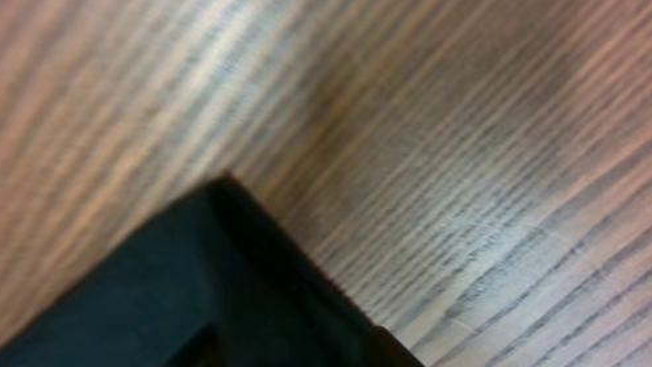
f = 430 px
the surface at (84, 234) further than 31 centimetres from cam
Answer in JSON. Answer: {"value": false}
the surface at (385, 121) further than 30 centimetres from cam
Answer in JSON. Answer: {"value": false}
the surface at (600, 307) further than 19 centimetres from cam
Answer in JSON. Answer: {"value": false}
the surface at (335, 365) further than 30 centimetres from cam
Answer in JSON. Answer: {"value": false}
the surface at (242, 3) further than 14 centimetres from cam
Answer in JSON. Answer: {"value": false}
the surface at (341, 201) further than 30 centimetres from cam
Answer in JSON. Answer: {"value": false}
